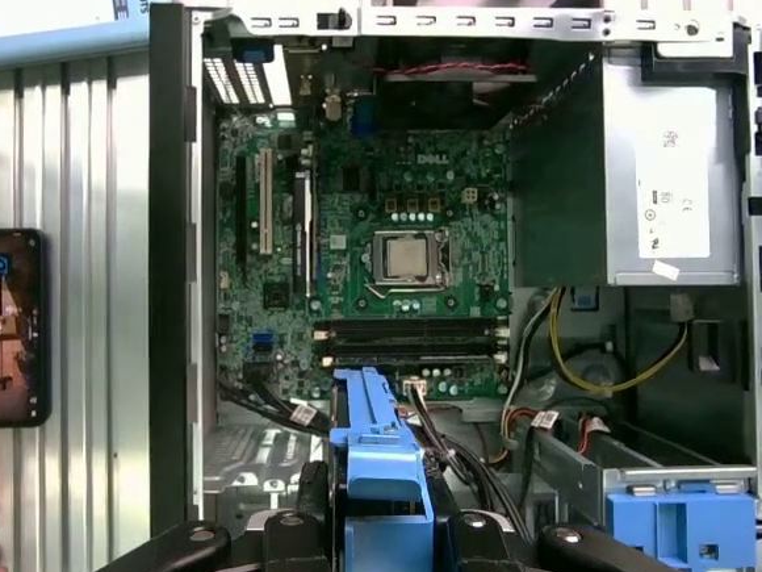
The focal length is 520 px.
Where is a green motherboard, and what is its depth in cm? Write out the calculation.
Pixel: (403, 208)
Edges: (219, 255), (508, 257)
Apparent size = √((508 - 219)² + (257 - 255)²) = 289 px
Physical size ≈ 24.3 cm
Distance = focal length · physical size / apparent size = 520 · 24.3 / 289 = 43.7 cm
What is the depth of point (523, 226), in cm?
43.1
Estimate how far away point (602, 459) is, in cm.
36.0
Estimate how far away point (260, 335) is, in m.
0.42
